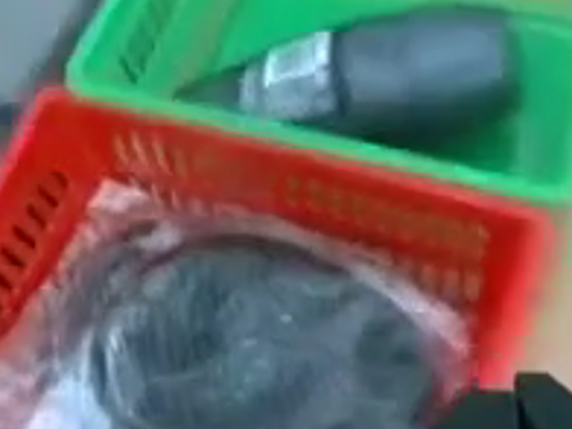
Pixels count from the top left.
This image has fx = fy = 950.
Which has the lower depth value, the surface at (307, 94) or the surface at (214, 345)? the surface at (214, 345)
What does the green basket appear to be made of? Plastic
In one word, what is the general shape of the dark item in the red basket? Round
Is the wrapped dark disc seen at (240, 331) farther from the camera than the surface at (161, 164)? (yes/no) no
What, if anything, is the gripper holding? Nothing visible
